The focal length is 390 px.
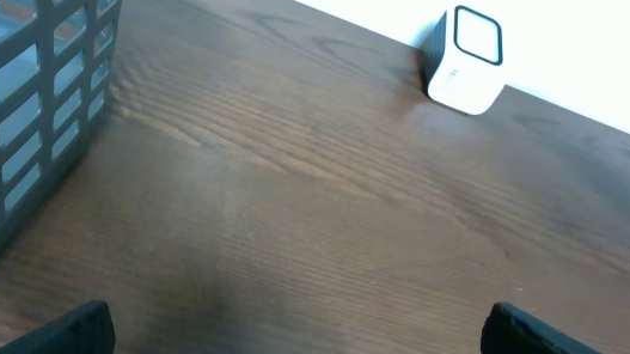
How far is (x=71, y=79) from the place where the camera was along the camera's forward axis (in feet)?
0.58

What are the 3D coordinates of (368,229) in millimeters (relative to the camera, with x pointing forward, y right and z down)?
(316, 43, 42)

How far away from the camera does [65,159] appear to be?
217 millimetres

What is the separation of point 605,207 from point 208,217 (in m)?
0.49

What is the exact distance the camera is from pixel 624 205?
51.7 centimetres

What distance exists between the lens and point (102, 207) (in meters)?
0.24

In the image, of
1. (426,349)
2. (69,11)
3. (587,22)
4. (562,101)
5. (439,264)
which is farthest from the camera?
(562,101)

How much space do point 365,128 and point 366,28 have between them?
0.815 feet

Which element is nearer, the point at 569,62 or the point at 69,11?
the point at 69,11

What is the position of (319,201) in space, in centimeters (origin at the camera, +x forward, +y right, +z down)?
(31.5, 0.3, 2.0)

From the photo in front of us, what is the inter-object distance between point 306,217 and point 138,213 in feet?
0.40

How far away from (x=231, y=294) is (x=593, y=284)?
1.153 feet

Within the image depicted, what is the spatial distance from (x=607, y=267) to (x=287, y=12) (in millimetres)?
474

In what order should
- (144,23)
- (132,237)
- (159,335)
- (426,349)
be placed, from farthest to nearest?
1. (144,23)
2. (426,349)
3. (132,237)
4. (159,335)

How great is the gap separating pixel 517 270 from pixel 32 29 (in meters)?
0.38

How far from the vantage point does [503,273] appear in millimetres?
342

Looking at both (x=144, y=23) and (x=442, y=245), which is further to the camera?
(x=144, y=23)

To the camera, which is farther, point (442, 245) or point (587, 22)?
point (587, 22)

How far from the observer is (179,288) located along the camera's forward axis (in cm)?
22.4

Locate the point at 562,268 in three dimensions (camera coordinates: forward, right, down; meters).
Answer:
(0.379, 0.236, 0.088)

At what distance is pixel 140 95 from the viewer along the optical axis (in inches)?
12.45

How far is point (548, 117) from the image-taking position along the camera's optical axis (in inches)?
24.15

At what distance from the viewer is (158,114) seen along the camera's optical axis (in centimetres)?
31.0
